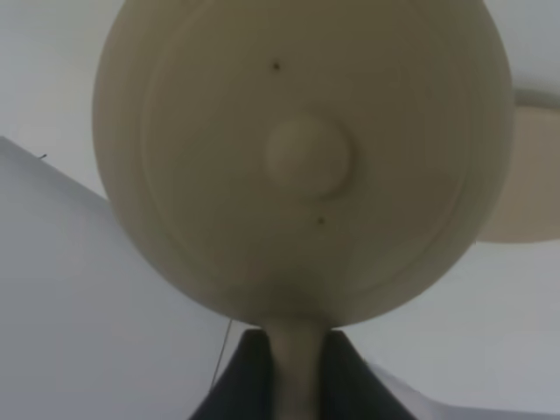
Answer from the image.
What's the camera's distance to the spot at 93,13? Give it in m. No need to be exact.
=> 0.23 meters
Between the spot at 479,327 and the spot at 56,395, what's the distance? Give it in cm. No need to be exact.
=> 31 centimeters
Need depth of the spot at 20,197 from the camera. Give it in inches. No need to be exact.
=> 13 inches
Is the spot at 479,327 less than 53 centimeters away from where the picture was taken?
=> yes
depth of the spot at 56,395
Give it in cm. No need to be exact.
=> 36 centimeters
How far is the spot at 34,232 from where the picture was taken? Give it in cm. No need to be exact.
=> 34 centimeters
